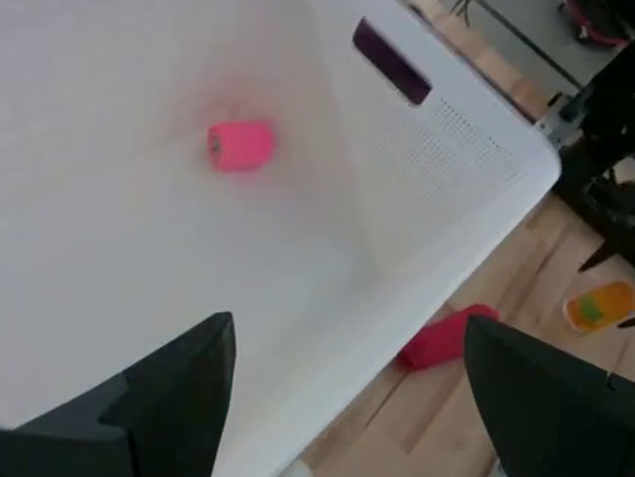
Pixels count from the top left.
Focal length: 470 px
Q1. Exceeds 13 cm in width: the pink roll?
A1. No

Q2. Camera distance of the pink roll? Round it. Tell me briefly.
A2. It's 48 cm away.

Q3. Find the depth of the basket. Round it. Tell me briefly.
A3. I'd estimate 41 cm.

